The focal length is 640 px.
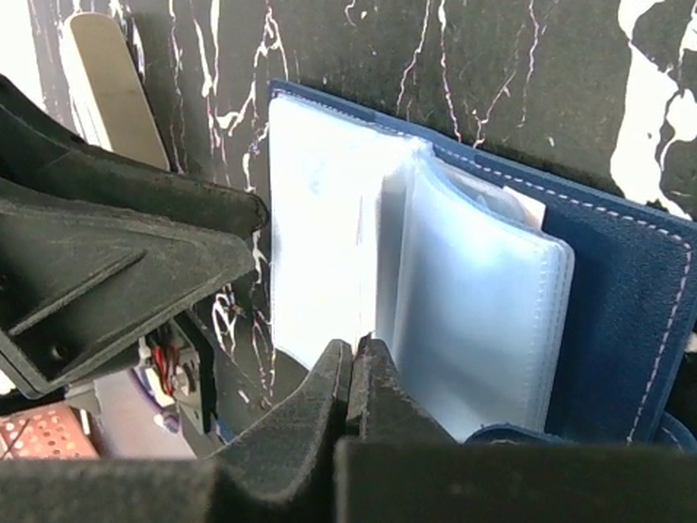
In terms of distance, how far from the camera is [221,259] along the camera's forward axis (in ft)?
0.711

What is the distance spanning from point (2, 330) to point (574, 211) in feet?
0.582

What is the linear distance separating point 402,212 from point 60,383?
133 mm

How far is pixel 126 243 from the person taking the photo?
0.212 meters

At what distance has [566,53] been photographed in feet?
0.426

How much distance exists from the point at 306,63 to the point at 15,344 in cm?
13.1

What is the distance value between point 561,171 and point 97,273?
0.496ft

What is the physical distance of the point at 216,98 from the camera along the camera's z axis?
278mm

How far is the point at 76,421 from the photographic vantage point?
81.6cm

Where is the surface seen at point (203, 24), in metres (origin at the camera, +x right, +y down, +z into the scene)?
(-0.060, -0.099, 0.272)

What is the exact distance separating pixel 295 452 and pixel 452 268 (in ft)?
0.248

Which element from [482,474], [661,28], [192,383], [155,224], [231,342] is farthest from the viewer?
[192,383]

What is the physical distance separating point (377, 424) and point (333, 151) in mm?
115

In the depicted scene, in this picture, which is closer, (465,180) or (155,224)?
(465,180)

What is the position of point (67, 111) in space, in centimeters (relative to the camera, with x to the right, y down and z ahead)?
(-22.4, -12.0, 52.4)

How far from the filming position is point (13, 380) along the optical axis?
8.46 inches

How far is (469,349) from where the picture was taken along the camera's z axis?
5.73 inches

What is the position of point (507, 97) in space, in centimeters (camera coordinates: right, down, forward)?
(3.7, -3.8, 14.5)

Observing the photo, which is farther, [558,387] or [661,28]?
[558,387]

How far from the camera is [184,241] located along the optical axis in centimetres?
21.3

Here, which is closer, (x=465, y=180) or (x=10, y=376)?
(x=465, y=180)

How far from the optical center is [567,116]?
0.133 m

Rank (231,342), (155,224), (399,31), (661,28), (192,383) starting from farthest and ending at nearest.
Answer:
(192,383) > (231,342) > (155,224) > (399,31) > (661,28)
